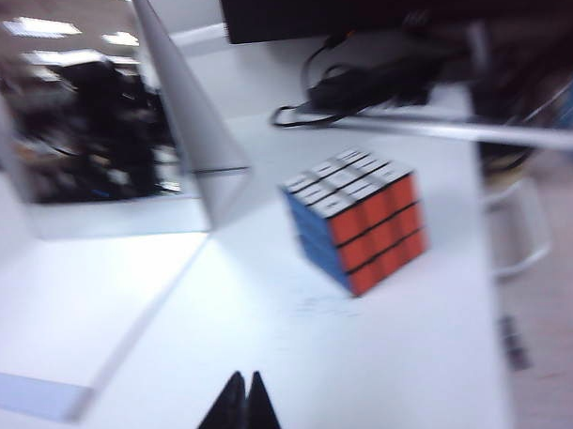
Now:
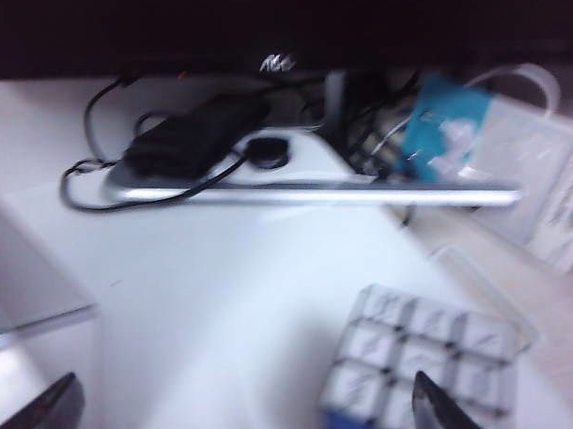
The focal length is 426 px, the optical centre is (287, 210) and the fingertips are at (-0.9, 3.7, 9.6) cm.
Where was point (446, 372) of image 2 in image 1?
[348, 182]
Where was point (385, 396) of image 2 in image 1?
[308, 185]
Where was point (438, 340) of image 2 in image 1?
[362, 171]
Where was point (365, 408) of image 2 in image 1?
[295, 188]
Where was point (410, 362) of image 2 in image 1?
[335, 176]
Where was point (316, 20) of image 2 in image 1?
out of view
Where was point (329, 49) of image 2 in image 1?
[456, 5]
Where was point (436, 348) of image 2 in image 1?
[356, 173]
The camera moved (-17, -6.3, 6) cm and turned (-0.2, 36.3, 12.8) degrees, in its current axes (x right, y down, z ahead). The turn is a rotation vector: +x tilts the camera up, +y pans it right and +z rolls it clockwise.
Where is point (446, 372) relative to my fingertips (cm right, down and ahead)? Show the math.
In image 1: (348, 182)
Lens distortion: small
Without the rotation = (348, 182) rotated by (0.2, -36.3, -12.8) degrees = (52, 196)
Disparity in x = 52 − 446 = -394 px
Pixels from centre = 52 − 287 = -235 px
Depth = (focal length × move right − pixels from centre × move ahead) ÷ disparity = (426 × (-17) − (-235) × 6) ÷ (-394) = (-7242 − (-1410)) ÷ (-394) = -5832 ÷ (-394) = 14.8 cm
Right of the camera = (x − centre x) × depth ÷ focal length = (446 − 287) × 14.8 ÷ 426 = 5.5 cm
Down from the camera = (y − centre y) × depth ÷ focal length = (372 − 210) × 14.8 ÷ 426 = 5.6 cm
From the fingertips = (right, down, depth) − fingertips = (5.5, 5.6, 14.8) − (-0.9, 3.7, 9.6) = (6.4, 1.9, 5.2) cm
Is that point where the fingertips would close? no
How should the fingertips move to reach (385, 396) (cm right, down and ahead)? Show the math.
In image 1: (308, 185)
Lens distortion: small
Without the rotation = (308, 185) rotated by (0.2, -36.3, -12.8) degrees = (0, 209)
Disparity in x = 0 − 385 = -385 px
Pixels from centre = 0 − 287 = -287 px
Depth = (focal length × move right − pixels from centre × move ahead) ÷ disparity = (426 × (-17) − (-287) × 6) ÷ (-385) = (-7242 − (-1722)) ÷ (-385) = -5520 ÷ (-385) = 14.3 cm
Right of the camera = (x − centre x) × depth ÷ focal length = (385 − 287) × 14.3 ÷ 426 = 3.3 cm
Down from the camera = (y − centre y) × depth ÷ focal length = (396 − 210) × 14.3 ÷ 426 = 6.2 cm
From the fingertips = (right, down, depth) − fingertips = (3.3, 6.2, 14.3) − (-0.9, 3.7, 9.6) = (4.2, 2.5, 4.7) cm
Is that point where the fingertips would close? no
